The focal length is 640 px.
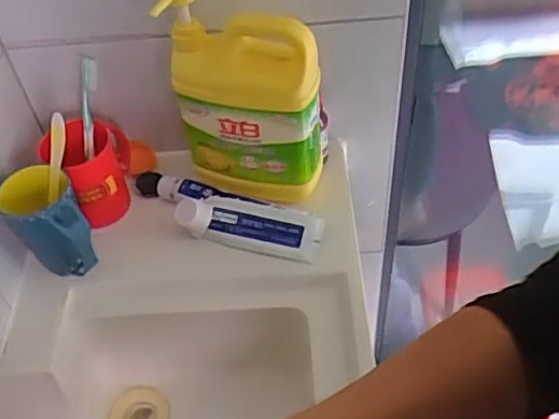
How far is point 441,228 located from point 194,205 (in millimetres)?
1549

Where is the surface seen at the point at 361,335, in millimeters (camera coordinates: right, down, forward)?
(86, 134, 678)

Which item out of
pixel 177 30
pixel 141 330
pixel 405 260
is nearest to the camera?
pixel 177 30

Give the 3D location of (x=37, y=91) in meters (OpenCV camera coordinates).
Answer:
(-0.292, -0.142, 0.762)

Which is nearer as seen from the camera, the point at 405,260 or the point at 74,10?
the point at 74,10

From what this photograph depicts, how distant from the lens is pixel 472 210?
85.39 inches

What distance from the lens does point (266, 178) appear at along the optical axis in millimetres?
709

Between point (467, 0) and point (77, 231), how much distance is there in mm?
2347

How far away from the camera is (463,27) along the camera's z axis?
262.9 cm

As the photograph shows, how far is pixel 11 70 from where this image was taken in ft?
2.371

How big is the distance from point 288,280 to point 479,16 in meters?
2.282

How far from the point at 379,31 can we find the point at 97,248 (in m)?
0.396

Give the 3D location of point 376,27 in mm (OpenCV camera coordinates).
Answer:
(104, -195, 697)

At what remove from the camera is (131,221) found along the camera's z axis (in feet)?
2.455

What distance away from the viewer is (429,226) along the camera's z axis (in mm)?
2096

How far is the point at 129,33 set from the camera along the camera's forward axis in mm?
691

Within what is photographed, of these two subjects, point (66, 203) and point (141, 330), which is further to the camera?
point (141, 330)

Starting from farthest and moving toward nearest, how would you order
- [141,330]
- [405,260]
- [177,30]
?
[405,260] > [141,330] > [177,30]

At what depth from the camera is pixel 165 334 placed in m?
0.703

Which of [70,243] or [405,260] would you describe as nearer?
[70,243]

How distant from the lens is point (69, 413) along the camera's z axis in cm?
71.0

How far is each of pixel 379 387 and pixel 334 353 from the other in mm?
259

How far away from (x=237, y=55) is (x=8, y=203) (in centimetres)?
28.8
